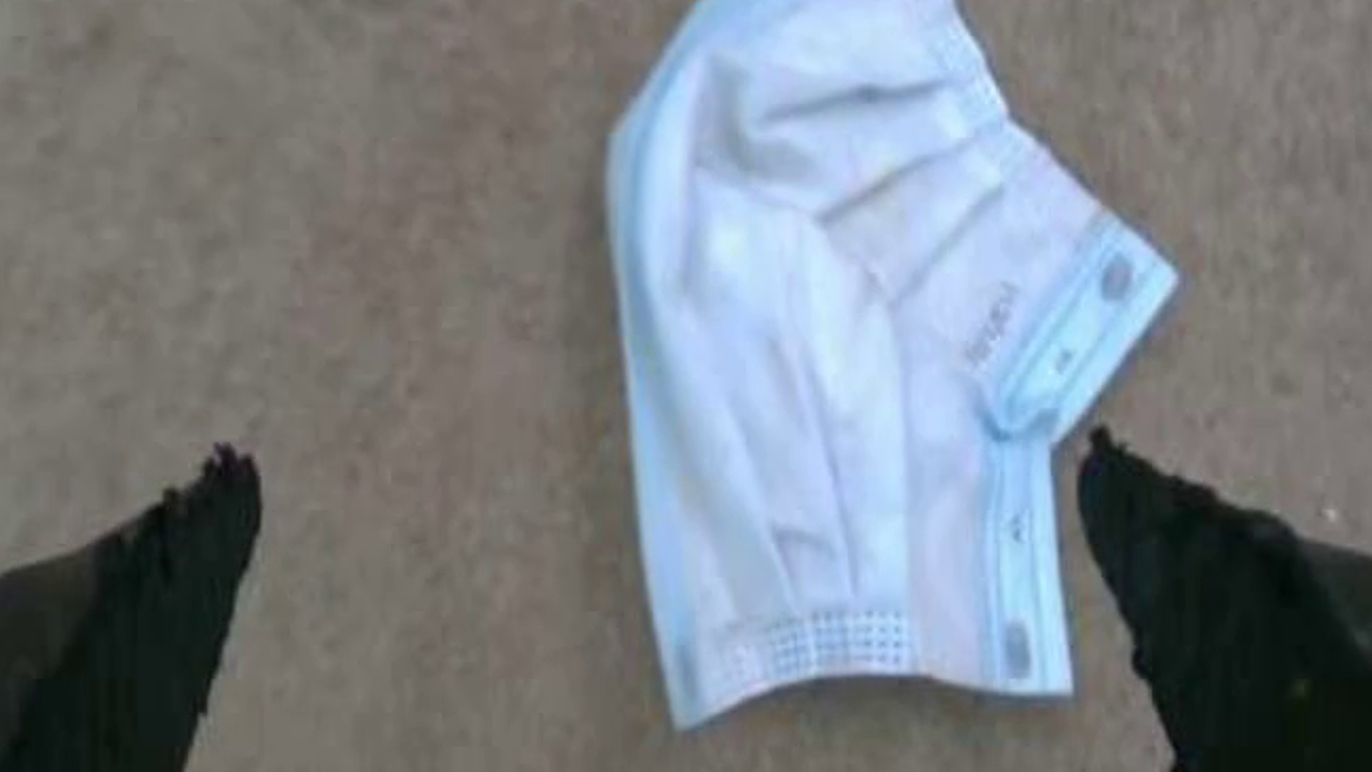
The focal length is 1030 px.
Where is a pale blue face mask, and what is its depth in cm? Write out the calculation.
Location: (880, 299)
Edges: (623, 310), (1159, 256)
Span in the image = sqrt((1159 - 623)^2 + (310 - 256)^2) = 539 px
Physical span: about 11.3 cm
Depth = focal length * physical span / span in the image = 1030 * 11.3 / 539 = 21.6 cm
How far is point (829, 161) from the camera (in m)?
0.211
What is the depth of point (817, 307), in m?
0.202
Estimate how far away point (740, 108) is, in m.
0.209
